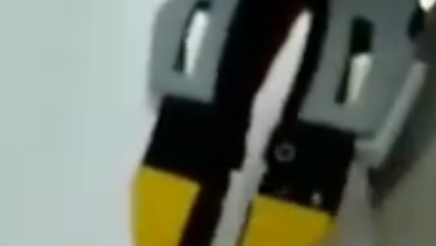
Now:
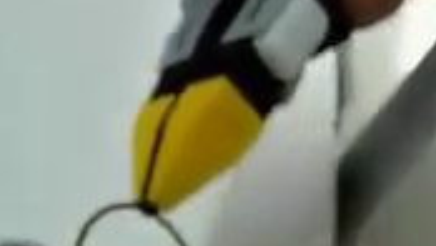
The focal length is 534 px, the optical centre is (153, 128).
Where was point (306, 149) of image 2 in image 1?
hidden
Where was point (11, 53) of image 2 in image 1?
out of view
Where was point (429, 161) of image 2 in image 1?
out of view
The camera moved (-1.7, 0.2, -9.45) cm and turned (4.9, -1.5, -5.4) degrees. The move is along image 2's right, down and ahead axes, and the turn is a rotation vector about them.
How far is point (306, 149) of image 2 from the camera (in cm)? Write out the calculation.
Match in image 1: hidden, so can't triangulate
Depth: about 34.4 cm
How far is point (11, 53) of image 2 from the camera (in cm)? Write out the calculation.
Match in image 1: out of view, so can't triangulate
Depth: about 44.5 cm
